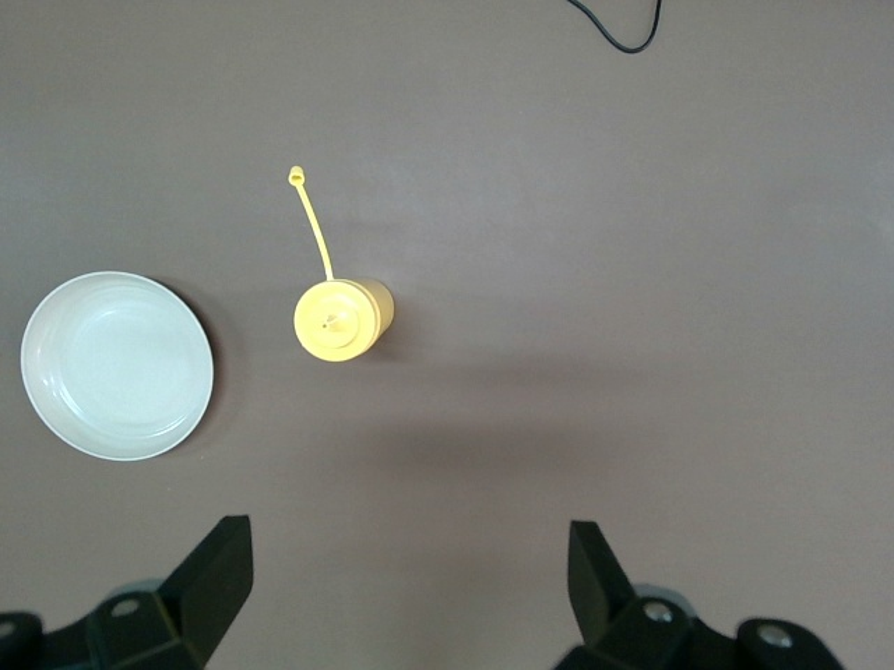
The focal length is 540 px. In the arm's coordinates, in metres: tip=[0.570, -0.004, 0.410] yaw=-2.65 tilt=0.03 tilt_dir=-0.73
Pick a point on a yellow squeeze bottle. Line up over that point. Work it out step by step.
Yellow squeeze bottle: at (340, 318)
Spot straight below the gripper: (440, 359)
Gap right in the image ≈ -0.070 m
Gap up in the image ≈ 0.053 m
Image right, in the arm's axes = (cos(yaw), sin(yaw)) = (cos(-2.65), sin(-2.65)) = (-0.882, -0.472)
Image up, in the arm's axes = (-sin(yaw), cos(yaw)) = (0.472, -0.882)
Move = gap right × image right + gap up × image up = -0.070 × (-0.882, -0.472) + 0.053 × (0.472, -0.882) = (0.087, -0.014) m
Goal = tip + move = (0.570, -0.004) + (0.087, -0.014) = (0.657, -0.018) m
Distance to move = √(0.087² + (-0.014)²) = 0.088 m
Lined up before the move (within 0.02 m)? 0.088 ≥ 0.02, so no
